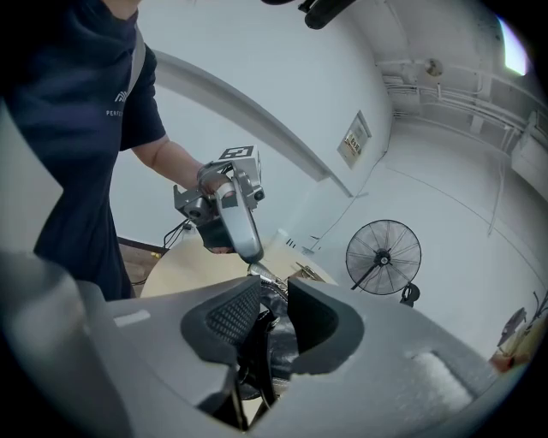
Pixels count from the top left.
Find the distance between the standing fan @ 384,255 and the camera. It's 40 inches away.
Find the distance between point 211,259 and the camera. It's 18 inches away.
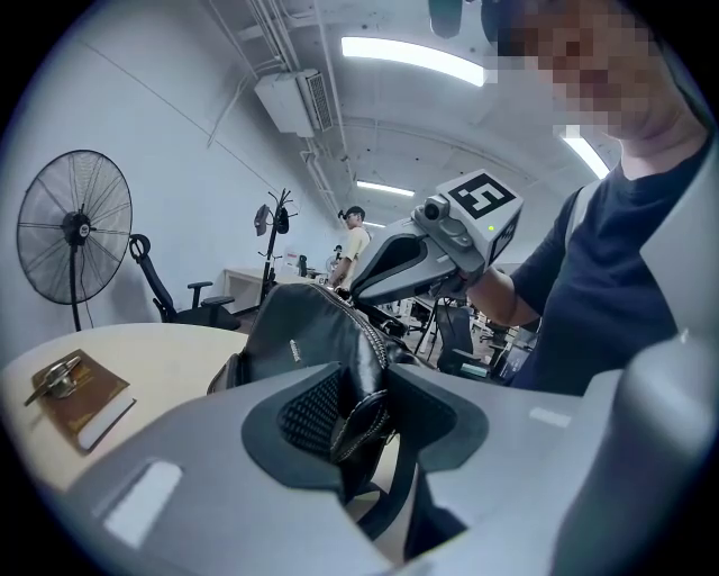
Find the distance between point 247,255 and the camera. It's 89 inches away.
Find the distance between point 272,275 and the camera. It's 65 inches away.
